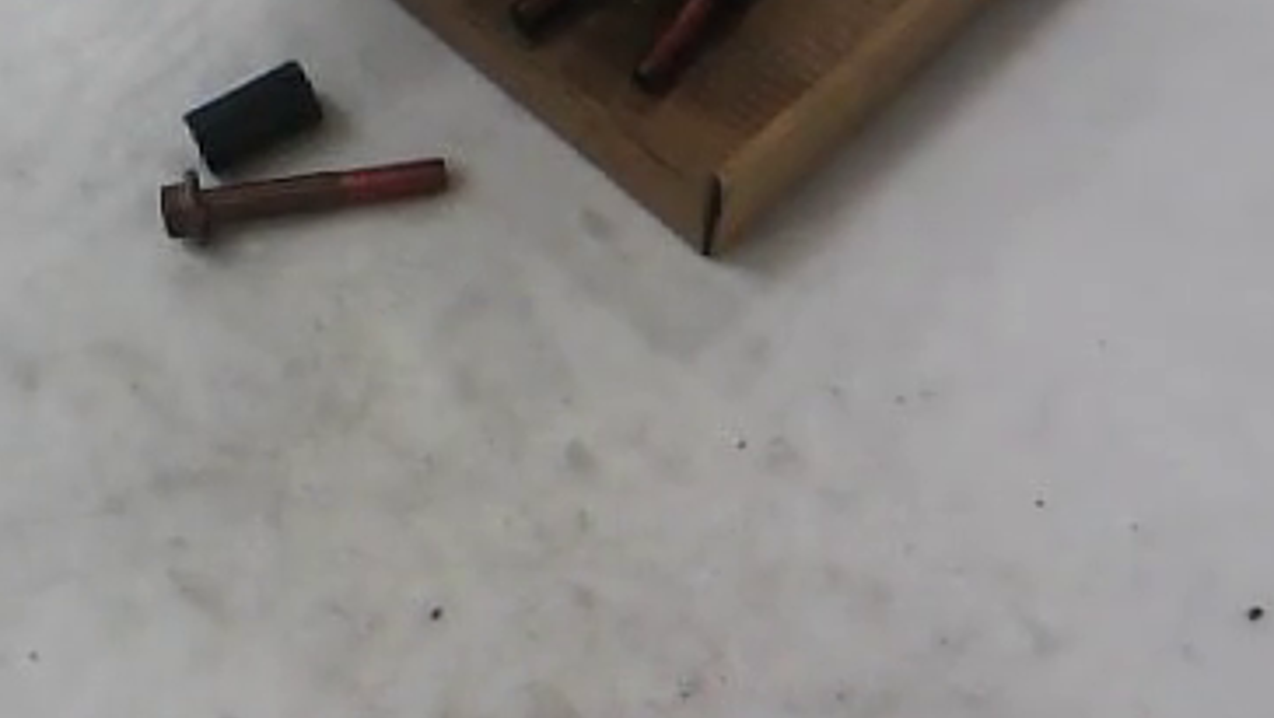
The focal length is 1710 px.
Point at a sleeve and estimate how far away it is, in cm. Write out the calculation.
Position in the image: (250, 117)
Endpoints: (196, 149), (314, 88)
Apparent span = √((314 - 196)² + (149 - 88)²) = 133 px
Actual span ≈ 3.5 cm
Depth = focal length · actual span / apparent span = 1710 · 3.5 / 133 = 45.0 cm
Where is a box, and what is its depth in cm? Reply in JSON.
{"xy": [915, 26], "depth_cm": 40.4}
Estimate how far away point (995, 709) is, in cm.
38.1
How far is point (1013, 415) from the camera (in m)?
0.404
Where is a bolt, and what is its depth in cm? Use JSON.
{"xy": [309, 194], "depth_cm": 44.0}
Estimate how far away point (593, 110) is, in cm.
41.1
